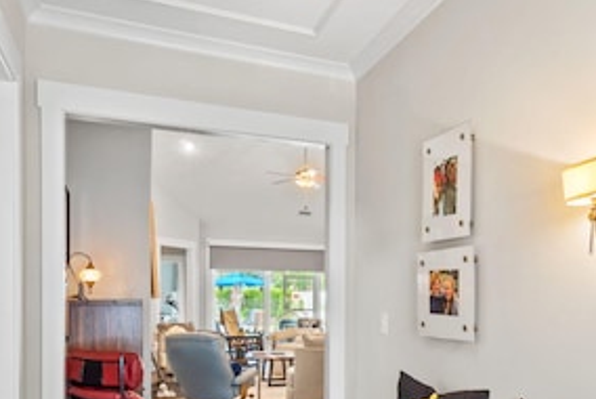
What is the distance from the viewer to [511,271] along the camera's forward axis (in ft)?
6.69

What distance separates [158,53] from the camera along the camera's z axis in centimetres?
352

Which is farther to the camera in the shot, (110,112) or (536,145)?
(110,112)

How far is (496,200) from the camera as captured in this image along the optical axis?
219 cm

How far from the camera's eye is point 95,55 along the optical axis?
11.3 ft

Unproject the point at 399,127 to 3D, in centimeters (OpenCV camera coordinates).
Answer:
(57, -38, 312)

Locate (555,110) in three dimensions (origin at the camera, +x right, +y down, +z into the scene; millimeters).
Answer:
(893, -307, 1915)

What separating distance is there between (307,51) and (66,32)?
1269 millimetres

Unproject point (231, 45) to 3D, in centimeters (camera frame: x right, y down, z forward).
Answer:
(-34, -85, 358)

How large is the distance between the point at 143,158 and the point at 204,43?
233cm

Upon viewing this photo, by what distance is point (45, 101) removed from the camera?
3274mm

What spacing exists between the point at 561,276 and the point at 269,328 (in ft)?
32.9

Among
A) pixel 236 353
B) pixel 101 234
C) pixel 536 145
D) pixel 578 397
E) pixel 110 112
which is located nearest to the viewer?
pixel 578 397

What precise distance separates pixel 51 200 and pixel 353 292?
170 centimetres

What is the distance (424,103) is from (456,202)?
654 millimetres

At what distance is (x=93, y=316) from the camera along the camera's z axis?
478 centimetres

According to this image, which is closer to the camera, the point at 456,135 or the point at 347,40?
the point at 456,135

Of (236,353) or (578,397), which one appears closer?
(578,397)

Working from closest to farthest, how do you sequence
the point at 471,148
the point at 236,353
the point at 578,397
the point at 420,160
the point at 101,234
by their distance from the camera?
1. the point at 578,397
2. the point at 471,148
3. the point at 420,160
4. the point at 101,234
5. the point at 236,353

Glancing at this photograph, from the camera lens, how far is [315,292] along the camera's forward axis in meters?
11.9

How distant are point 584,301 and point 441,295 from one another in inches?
34.8

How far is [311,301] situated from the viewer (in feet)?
39.0

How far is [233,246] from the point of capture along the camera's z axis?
10.9 m
